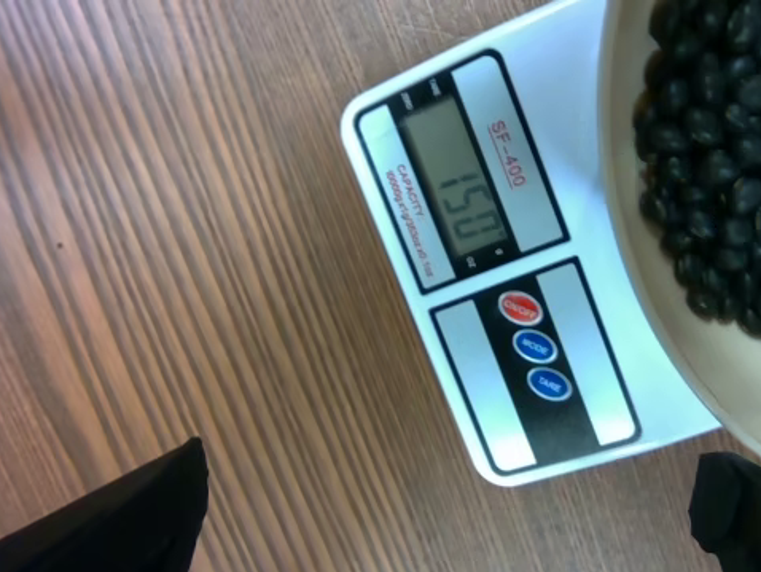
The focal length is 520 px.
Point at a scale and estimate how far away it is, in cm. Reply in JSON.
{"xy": [472, 134], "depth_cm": 17.1}
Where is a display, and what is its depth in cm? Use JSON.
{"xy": [448, 161], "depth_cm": 17.4}
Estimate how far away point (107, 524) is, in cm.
6.7
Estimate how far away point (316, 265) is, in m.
0.20
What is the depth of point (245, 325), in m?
0.21
